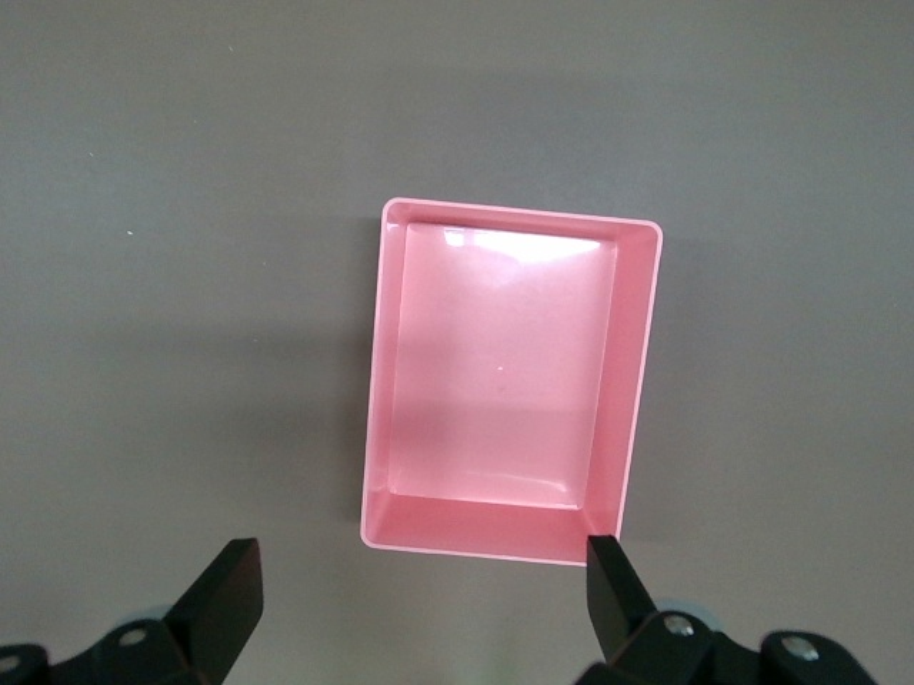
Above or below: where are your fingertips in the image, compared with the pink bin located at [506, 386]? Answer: Below.
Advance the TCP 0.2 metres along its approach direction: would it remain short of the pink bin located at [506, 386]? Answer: Yes.
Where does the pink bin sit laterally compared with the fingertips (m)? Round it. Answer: 0.06 metres to the right.
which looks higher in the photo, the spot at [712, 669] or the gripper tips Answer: The gripper tips.
